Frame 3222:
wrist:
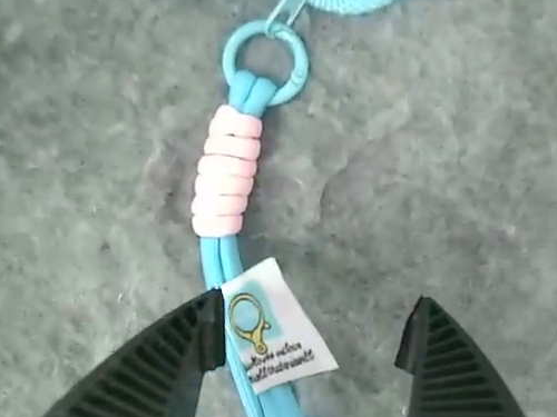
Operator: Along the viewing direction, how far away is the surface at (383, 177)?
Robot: Maybe 0.146 m.
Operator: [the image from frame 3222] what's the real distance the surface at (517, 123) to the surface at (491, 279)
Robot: Best guess: 0.046 m.
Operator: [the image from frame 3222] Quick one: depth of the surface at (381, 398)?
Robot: It's roughly 0.154 m from the lens.
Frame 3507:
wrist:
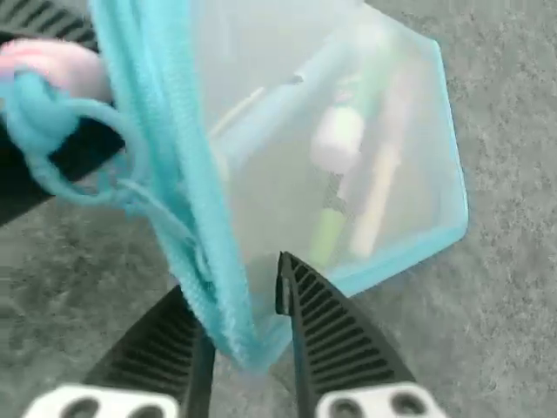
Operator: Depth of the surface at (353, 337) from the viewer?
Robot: Roughly 0.095 m from the viewpoint.
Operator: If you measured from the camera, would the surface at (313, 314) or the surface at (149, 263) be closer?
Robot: That's the surface at (313, 314).
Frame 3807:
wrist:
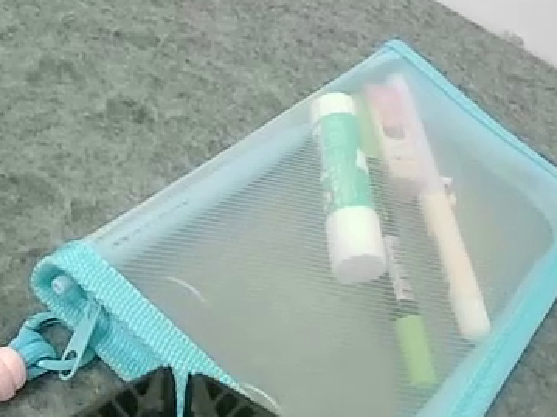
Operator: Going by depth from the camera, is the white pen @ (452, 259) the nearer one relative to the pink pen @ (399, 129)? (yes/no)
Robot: yes
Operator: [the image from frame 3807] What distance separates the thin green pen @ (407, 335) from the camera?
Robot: I'd say 0.282 m.
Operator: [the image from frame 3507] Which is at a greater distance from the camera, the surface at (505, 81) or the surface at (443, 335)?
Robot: The surface at (505, 81) is deeper.
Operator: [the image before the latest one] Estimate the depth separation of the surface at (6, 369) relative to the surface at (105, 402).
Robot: Roughly 0.092 m.
